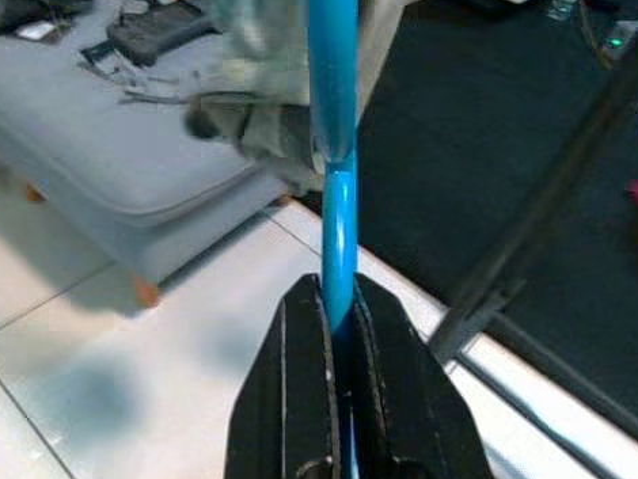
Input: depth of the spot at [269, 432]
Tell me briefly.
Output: 6.9 cm from the camera.
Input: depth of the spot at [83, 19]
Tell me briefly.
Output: 81.6 cm from the camera.
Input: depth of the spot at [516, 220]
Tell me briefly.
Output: 45.8 cm from the camera.
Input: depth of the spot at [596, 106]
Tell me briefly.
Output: 37.5 cm from the camera.
